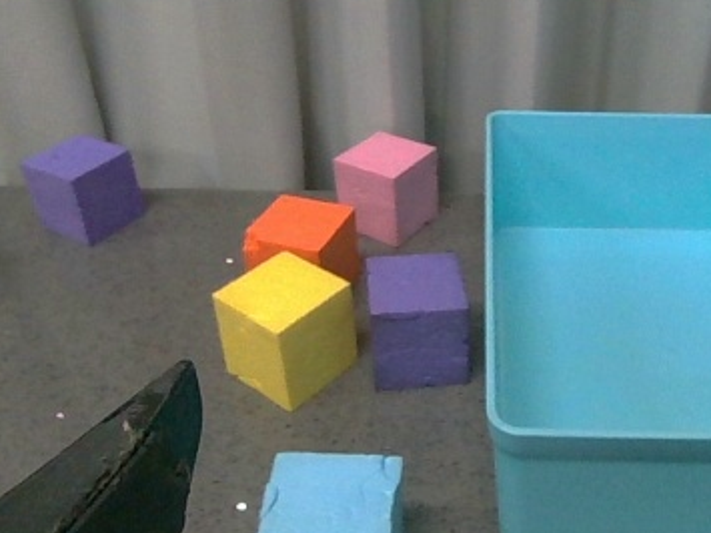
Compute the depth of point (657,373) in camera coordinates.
Approximately 48.9 centimeters
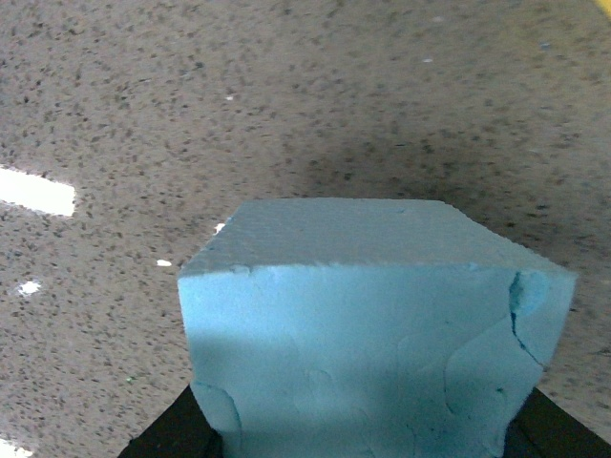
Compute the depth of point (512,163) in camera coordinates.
Approximately 13.1 centimeters
